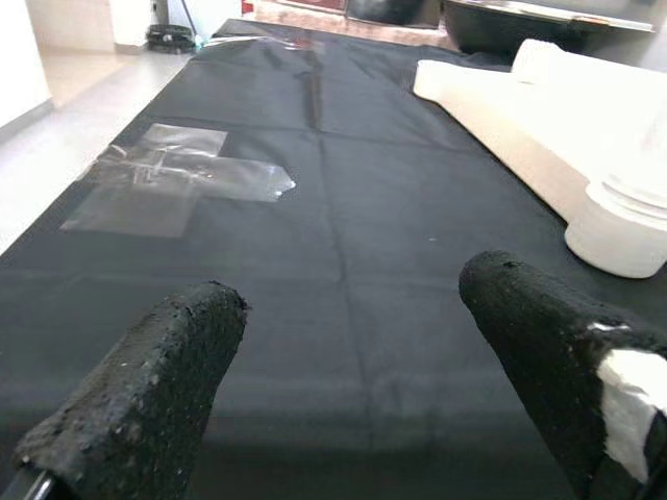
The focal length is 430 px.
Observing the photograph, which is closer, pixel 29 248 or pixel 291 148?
pixel 29 248

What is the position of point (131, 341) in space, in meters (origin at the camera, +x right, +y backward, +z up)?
(-0.033, -0.068, -0.014)

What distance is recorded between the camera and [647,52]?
68.3 centimetres

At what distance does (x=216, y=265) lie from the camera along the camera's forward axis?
8.15 inches

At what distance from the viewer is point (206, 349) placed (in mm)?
80

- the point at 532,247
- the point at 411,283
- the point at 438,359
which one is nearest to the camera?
the point at 438,359

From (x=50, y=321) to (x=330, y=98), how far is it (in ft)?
1.19

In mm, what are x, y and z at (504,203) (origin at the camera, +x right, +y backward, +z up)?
(128, -314, 39)

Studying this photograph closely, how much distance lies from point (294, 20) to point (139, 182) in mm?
748

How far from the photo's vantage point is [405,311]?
7.88 inches

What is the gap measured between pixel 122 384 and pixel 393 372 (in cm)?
12.8

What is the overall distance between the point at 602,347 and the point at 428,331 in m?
0.13

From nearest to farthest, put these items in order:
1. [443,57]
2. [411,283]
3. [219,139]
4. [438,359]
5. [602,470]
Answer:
[602,470], [438,359], [411,283], [219,139], [443,57]

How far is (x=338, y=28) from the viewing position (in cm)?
86.7

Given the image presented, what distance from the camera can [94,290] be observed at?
0.18m

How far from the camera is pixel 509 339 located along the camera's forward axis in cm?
8.3

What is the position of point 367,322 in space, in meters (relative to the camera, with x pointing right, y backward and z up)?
(0.015, -0.191, -0.031)

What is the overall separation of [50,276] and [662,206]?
30.4 centimetres

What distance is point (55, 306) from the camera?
17.0 centimetres

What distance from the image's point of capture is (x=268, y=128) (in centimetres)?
35.7

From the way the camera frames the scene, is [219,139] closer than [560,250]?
No

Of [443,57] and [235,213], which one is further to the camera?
[443,57]

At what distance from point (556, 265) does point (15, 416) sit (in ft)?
0.88
